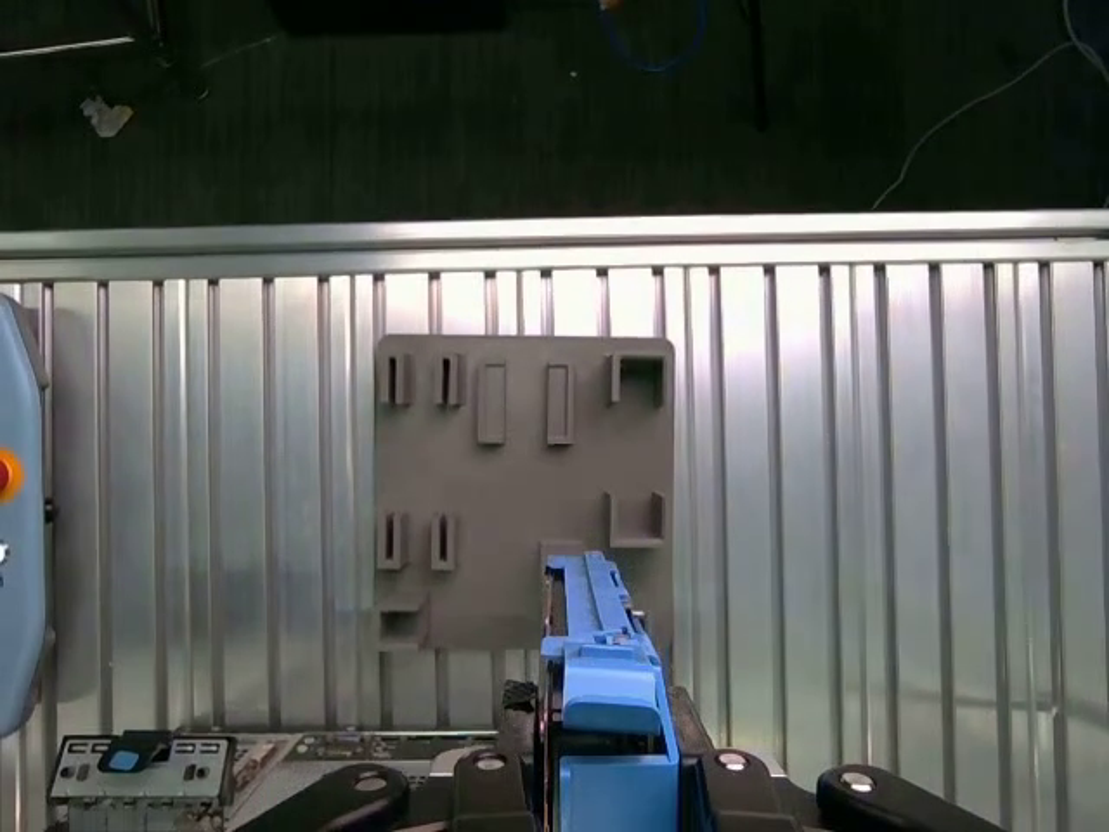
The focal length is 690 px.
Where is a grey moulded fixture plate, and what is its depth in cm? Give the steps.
Pixel: (522, 451)
Edge pixels: (524, 337), (524, 649)
Apparent span = 649 - 337 = 312 px
Physical span ~ 21.6 cm
Distance from the camera = focal length * physical span / apparent span = 690 * 21.6 / 312 = 47.8 cm
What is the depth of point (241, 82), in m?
1.305
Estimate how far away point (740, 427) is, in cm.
48.6
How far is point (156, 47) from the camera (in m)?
1.174
